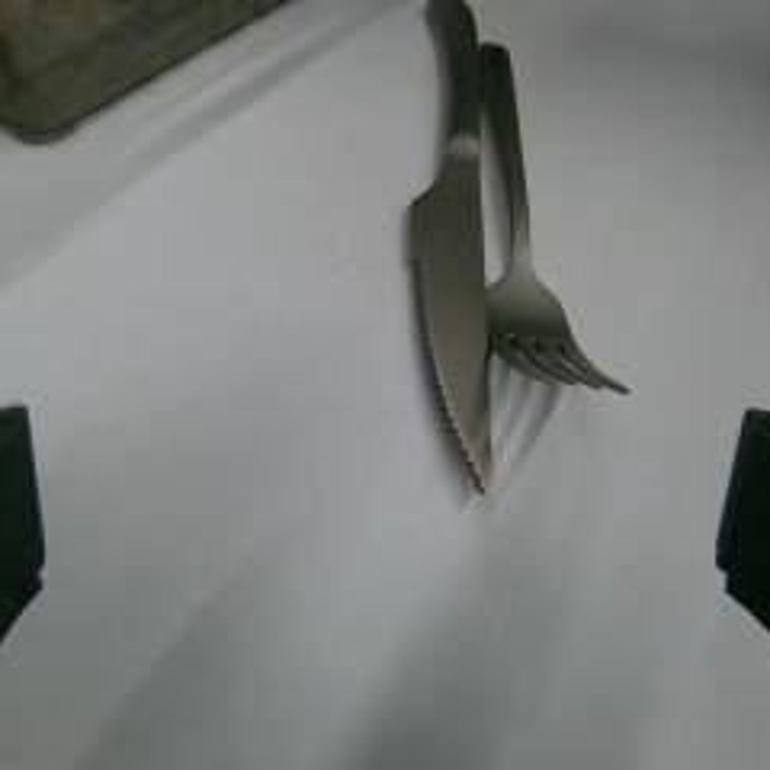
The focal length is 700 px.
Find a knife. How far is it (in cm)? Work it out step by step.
Location: (447, 210)
Endpoints: (411, 248), (482, 246)
Apparent span = √((482 − 411)² + (248 − 246)²) = 71 px
True span ≈ 2.1 cm
Distance from the camera = focal length × true span / apparent span = 700 × 2.1 / 71 = 20.7 cm
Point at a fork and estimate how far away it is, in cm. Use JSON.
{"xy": [530, 341], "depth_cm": 17.8}
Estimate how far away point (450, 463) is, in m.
0.159
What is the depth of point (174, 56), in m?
0.237
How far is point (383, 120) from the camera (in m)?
0.237
